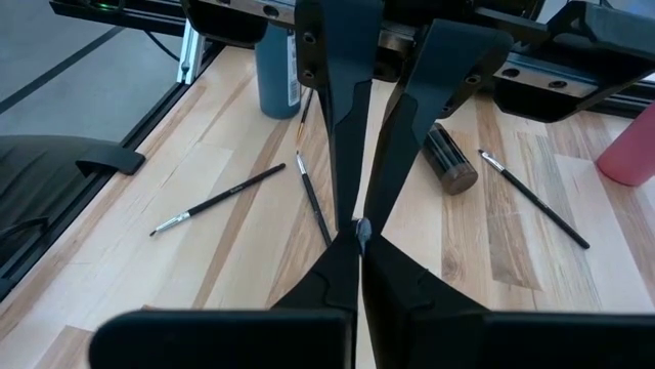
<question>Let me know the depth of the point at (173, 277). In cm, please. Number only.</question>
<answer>26.3</answer>
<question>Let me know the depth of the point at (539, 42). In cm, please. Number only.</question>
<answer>12.7</answer>
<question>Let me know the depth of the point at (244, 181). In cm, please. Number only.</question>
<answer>33.0</answer>
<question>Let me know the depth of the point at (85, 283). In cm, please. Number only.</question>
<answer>25.4</answer>
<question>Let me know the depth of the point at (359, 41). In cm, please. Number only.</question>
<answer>11.1</answer>
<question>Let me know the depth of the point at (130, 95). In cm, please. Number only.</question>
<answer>171.5</answer>
